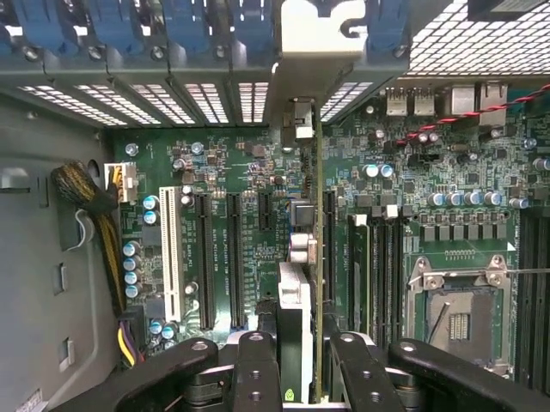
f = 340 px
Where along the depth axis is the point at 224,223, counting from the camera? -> 22.4 cm
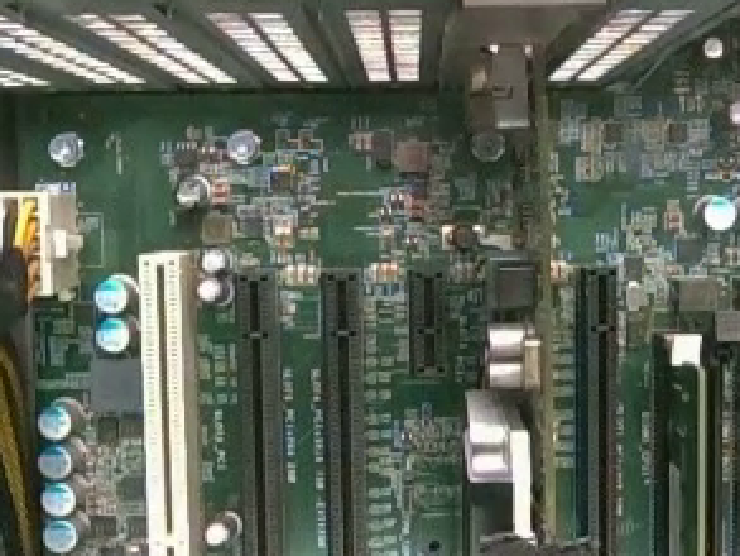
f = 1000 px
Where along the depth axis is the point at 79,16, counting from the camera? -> 14.7 cm
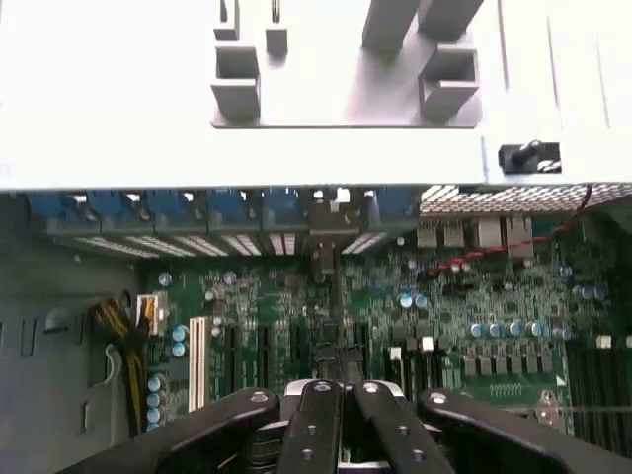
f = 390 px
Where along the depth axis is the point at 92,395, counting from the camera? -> 19.3 cm
